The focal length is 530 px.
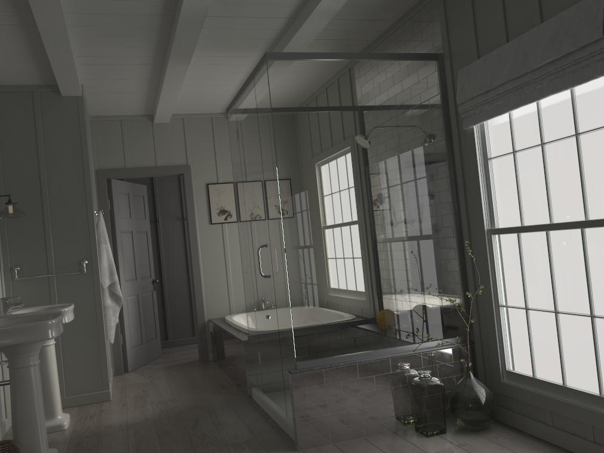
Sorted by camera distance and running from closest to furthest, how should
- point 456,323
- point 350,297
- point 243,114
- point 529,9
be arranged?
1. point 529,9
2. point 350,297
3. point 456,323
4. point 243,114

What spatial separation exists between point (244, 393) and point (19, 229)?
2.35 metres

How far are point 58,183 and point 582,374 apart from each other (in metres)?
4.06

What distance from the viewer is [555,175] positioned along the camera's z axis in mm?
2828

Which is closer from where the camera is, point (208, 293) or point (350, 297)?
point (350, 297)

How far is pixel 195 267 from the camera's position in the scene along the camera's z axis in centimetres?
578

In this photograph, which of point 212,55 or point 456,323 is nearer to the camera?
point 456,323

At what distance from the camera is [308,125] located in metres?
3.24

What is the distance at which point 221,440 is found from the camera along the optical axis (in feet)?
10.9

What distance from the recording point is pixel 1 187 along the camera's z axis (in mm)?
4279

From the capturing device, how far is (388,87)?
3.45 meters

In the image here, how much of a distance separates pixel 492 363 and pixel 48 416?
311cm

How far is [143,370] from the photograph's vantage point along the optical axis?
559cm

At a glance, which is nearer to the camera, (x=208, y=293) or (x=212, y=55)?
(x=212, y=55)

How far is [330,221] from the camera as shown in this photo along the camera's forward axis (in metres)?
3.25

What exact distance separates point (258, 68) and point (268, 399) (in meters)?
2.31

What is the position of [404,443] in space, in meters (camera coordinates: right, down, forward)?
(0.58, 1.24, 3.05)

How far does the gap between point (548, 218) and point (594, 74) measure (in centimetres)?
76

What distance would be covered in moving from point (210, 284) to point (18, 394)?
9.67ft

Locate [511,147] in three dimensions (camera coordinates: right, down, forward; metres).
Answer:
(1.19, -0.45, 3.10)

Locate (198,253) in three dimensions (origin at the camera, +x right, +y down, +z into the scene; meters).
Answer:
(-1.15, 0.31, 5.80)

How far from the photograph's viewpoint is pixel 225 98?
5484 millimetres

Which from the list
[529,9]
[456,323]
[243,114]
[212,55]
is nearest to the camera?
[529,9]
